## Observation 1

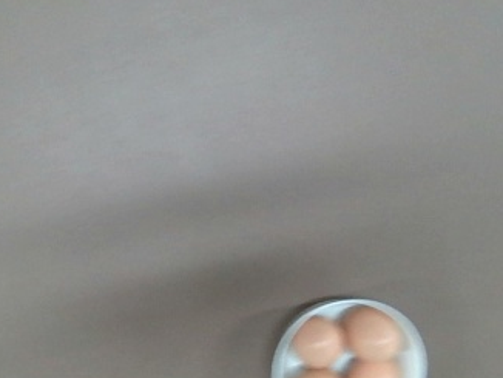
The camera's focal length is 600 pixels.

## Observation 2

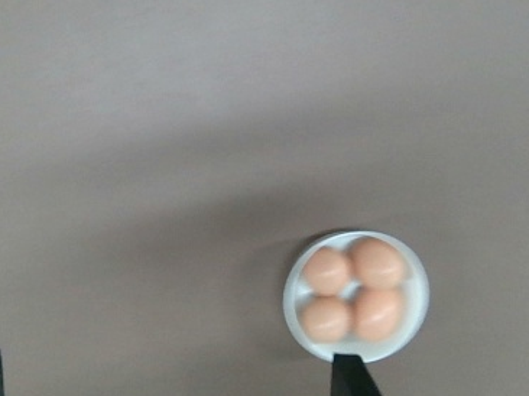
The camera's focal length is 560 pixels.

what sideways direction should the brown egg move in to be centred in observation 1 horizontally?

left

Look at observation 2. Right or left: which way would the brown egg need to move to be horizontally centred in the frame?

left

